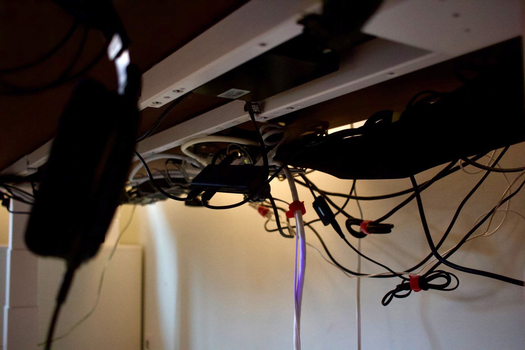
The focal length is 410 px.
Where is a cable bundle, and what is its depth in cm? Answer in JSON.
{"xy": [421, 285], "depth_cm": 81.0}
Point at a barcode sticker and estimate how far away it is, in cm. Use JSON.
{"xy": [233, 93], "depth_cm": 69.9}
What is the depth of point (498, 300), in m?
0.859
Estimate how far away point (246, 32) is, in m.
0.528
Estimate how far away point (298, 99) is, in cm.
69.3
